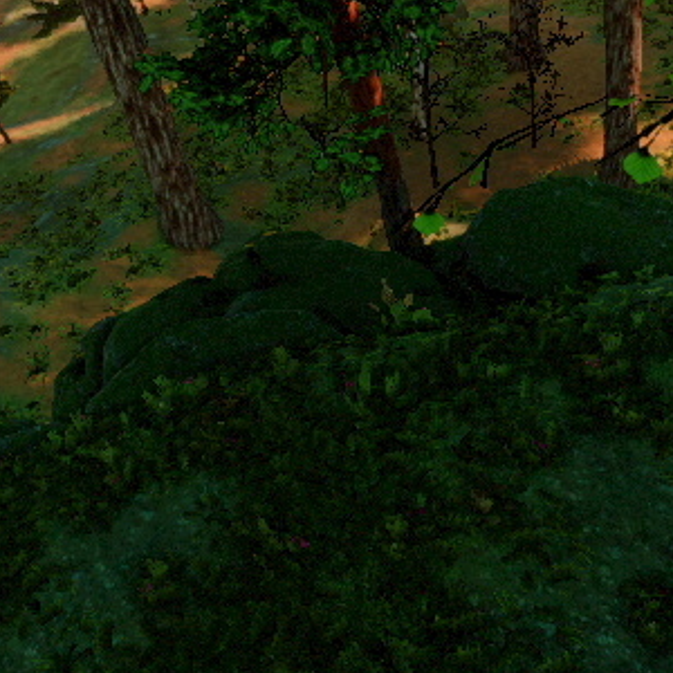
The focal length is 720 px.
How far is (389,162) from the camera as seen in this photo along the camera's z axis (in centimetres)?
1320

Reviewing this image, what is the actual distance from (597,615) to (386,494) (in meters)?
2.13

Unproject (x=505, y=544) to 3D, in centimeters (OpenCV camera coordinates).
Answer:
(151, 186, 649)

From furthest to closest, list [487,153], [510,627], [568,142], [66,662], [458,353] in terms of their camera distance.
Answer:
1. [568,142]
2. [458,353]
3. [66,662]
4. [510,627]
5. [487,153]

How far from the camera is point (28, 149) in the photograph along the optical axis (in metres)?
38.1

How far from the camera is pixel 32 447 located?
10.9 meters

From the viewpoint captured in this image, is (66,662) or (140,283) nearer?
(66,662)

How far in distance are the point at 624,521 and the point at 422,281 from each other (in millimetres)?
6357

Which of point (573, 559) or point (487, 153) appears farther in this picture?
point (573, 559)

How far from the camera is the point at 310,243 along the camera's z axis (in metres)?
12.9

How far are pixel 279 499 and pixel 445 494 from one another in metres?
1.68

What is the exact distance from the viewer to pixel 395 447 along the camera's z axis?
7.39m

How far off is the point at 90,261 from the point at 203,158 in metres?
7.31

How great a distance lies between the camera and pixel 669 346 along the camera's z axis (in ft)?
25.5

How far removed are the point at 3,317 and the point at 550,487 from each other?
19.6 meters

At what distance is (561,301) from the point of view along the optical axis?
8.79 metres

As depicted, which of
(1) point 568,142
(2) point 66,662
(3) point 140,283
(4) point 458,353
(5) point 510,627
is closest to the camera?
(5) point 510,627

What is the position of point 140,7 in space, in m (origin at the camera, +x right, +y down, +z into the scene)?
(-14.29, -23.82, 51.52)

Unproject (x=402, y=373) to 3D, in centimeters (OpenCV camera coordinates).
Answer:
(73, 41, 806)

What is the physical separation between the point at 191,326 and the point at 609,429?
19.9 feet

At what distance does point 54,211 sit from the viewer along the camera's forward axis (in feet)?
105

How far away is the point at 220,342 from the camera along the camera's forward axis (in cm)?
1041

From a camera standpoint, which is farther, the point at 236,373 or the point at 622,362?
the point at 236,373
